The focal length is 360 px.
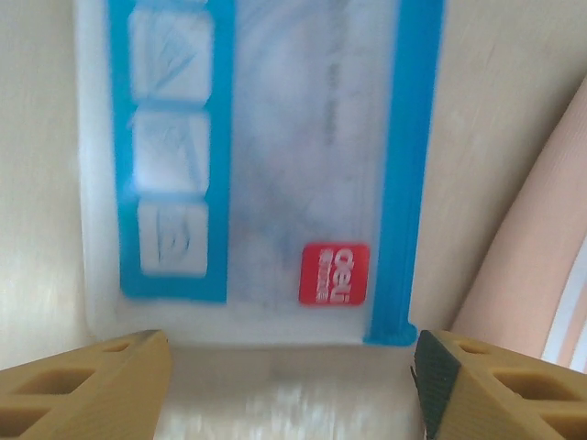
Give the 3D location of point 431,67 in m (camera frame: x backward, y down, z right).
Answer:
(-0.094, -0.040, 0.037)

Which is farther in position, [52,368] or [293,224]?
[293,224]

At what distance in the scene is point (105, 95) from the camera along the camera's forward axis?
0.083 m

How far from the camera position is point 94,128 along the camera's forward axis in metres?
0.084

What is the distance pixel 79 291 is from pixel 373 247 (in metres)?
0.076

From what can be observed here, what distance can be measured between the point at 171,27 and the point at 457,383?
0.100 metres

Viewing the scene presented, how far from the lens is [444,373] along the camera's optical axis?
0.261 ft

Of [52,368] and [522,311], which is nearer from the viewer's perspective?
[52,368]

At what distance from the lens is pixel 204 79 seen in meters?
0.086

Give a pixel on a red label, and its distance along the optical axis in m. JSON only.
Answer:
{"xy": [334, 274], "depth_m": 0.099}

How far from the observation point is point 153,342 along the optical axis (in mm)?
86

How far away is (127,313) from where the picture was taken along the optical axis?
0.297 feet

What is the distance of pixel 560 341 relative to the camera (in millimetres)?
116

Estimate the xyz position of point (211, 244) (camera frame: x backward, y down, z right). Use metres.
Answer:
(-0.092, 0.007, -0.020)

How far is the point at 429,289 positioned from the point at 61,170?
10.2cm

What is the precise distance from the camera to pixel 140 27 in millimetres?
82

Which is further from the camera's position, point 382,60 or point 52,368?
point 382,60
